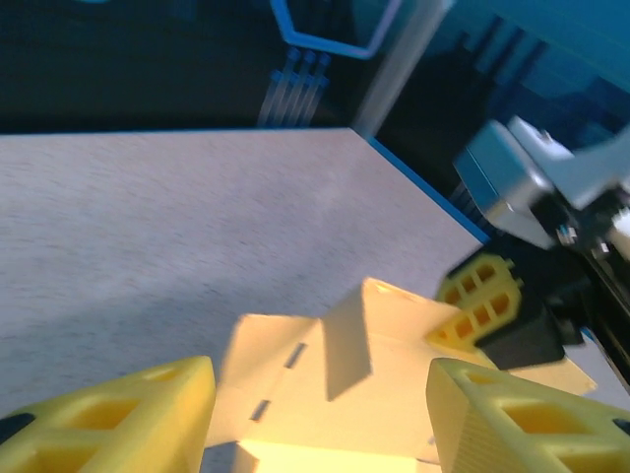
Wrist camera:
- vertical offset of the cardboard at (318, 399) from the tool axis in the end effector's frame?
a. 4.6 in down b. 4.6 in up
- a. 4.6 in down
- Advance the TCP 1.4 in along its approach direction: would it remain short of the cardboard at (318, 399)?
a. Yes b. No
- a. Yes
